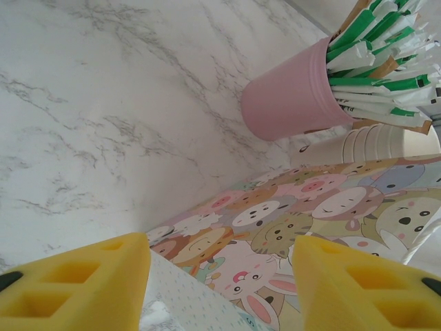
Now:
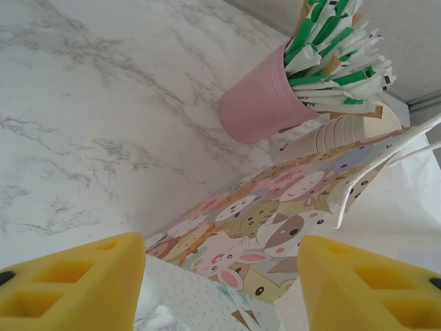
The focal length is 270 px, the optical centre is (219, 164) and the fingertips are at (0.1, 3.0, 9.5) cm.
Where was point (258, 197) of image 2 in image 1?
[283, 205]
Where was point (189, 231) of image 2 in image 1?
[201, 231]
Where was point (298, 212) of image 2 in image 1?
[341, 236]
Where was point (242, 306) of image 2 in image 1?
out of view
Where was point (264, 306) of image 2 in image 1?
out of view
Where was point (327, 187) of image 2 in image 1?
[373, 209]
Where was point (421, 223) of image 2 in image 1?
out of view
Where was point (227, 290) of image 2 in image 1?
[254, 322]
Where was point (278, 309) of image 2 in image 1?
out of view
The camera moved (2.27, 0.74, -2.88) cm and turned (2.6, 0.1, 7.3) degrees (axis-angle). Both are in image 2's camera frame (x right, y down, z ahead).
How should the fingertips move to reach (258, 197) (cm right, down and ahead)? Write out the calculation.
Same point in image 1: (283, 205)
Lens distortion: small
Corrected for the turn = (283, 205) rotated by (-2.6, -0.1, -7.3) degrees = (288, 209)
Disparity in x = 288 - 258 = 30 px
Pixels from centre = 288 - 219 = 69 px
Depth = (focal length × move right - pixels from centre × move ahead) / disparity = (270 × 2.27 - 69 × (-2.88)) / 30 = (612.9 - (-198.72)) / 30 = 811.62 / 30 = 27.1 cm
Right of the camera = (x - centre x) × depth / focal length = (258 - 219) × 27.1 / 270 = 3.9 cm
Down from the camera = (y - centre y) × depth / focal length = (197 - 164) × 27.1 / 270 = 3.3 cm
Offset = (right, down, depth) - fingertips = (3.9, 3.3, 27.1) - (0.1, 3.0, 9.5) = (3.8, 0.3, 17.6) cm
Between the fingers? no
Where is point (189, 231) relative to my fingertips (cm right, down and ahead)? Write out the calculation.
Same point in image 1: (201, 231)
Lens distortion: small
Corrected for the turn = (201, 231) rotated by (-2.6, -0.1, -7.3) degrees = (210, 246)
Disparity in x = 210 - 189 = 21 px
Pixels from centre = 210 - 219 = -9 px
Depth = (focal length × move right - pixels from centre × move ahead) / disparity = (270 × 2.27 - (-9) × (-2.88)) / 21 = (612.9 - 25.92) / 21 = 586.98 / 21 = 28.0 cm
Right of the camera = (x - centre x) × depth / focal length = (189 - 219) × 28.0 / 270 = -3.1 cm
Down from the camera = (y - centre y) × depth / focal length = (231 - 164) × 28.0 / 270 = 6.9 cm
Offset = (right, down, depth) - fingertips = (-3.1, 6.9, 28.0) - (0.1, 3.0, 9.5) = (-3.2, 3.9, 18.5) cm
Between the fingers? no
